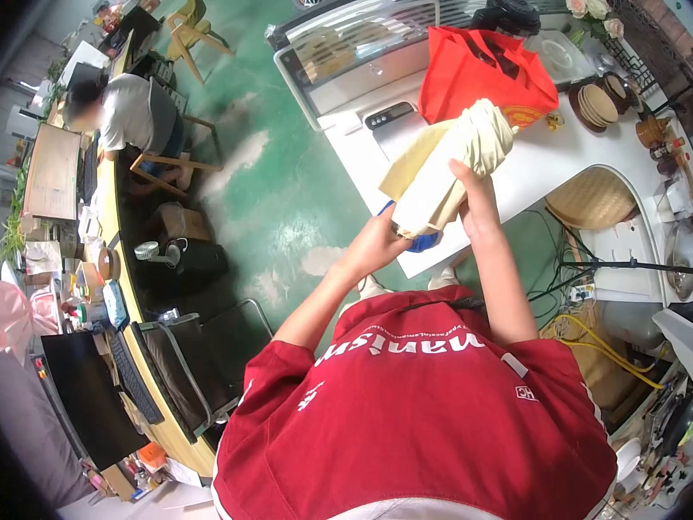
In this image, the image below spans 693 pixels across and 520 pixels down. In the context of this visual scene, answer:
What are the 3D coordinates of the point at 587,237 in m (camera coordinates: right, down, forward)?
(1.214, -0.093, 0.934)

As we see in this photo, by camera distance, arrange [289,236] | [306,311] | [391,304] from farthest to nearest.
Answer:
[289,236] > [391,304] > [306,311]

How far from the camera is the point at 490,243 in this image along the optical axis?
1.010 ft

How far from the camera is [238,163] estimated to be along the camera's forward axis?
56.07 inches

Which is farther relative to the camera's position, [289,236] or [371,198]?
[289,236]

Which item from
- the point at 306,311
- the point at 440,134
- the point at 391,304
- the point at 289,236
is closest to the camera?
the point at 440,134

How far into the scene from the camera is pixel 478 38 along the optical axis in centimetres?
36.5

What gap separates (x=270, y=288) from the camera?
1380 mm

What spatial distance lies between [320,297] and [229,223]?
4.183 feet

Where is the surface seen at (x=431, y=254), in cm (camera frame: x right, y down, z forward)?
(20.3, -1.2, 61.2)

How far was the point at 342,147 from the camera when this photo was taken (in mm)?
625

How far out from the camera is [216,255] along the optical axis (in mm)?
1375

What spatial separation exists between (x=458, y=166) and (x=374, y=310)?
0.29m

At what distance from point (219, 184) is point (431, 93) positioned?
1.37 meters

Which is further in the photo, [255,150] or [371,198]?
[255,150]

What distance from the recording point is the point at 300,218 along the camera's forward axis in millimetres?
1377

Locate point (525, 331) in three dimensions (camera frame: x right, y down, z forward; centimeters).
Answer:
(25.0, 10.5, 30.3)

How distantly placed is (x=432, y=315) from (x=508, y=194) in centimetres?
41.0

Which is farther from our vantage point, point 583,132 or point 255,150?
point 255,150

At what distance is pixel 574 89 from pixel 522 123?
1.241 ft

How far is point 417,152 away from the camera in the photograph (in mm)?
321

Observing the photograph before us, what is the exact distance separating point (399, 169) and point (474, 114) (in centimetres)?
12.4

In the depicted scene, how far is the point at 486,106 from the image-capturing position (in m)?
0.25
